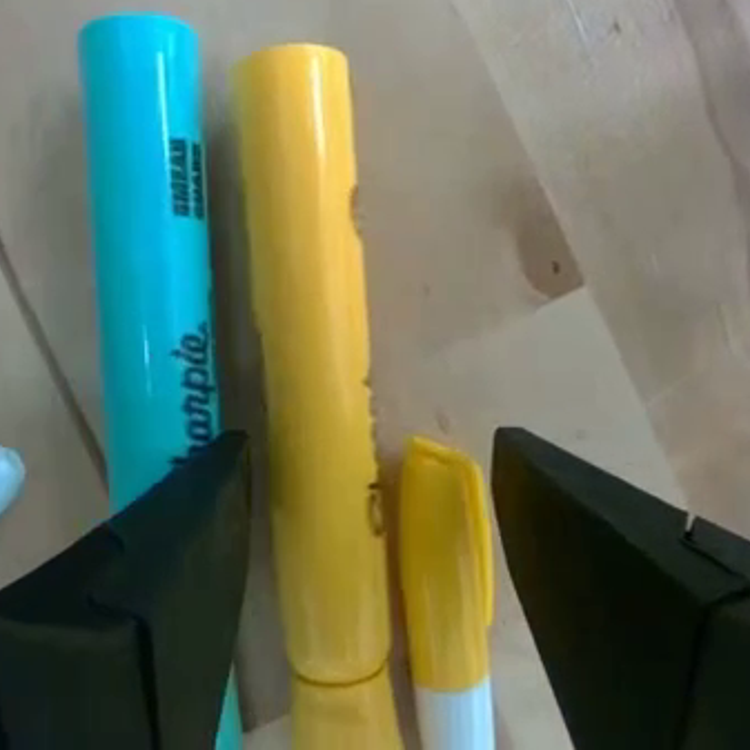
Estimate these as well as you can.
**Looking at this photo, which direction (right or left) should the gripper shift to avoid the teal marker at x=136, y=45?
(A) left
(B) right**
(B)

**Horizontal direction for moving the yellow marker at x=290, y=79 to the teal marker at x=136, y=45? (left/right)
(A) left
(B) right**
(A)

